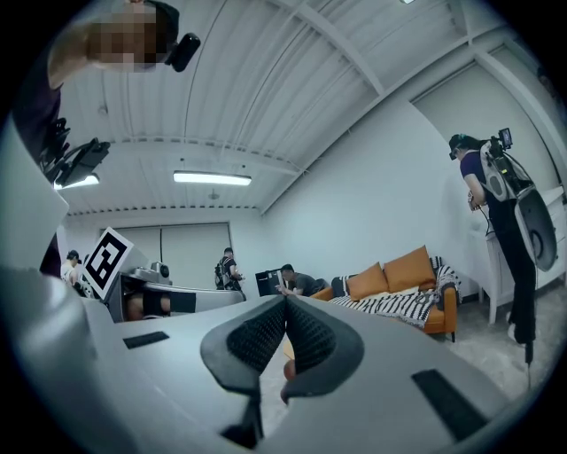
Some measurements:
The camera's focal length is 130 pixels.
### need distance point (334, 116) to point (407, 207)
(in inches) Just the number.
67.3

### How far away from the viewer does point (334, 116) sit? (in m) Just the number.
1.665

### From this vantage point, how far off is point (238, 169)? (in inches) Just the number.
93.6

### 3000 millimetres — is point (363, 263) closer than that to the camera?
yep

